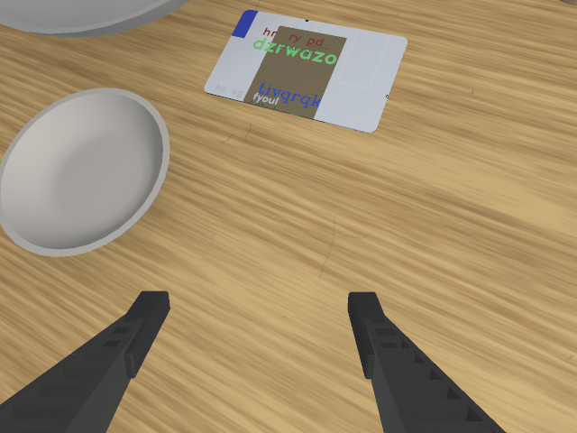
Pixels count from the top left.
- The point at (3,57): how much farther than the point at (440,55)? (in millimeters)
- around 42 mm
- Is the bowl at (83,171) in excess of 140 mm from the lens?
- yes
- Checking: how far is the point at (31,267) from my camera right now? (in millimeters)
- around 166 mm
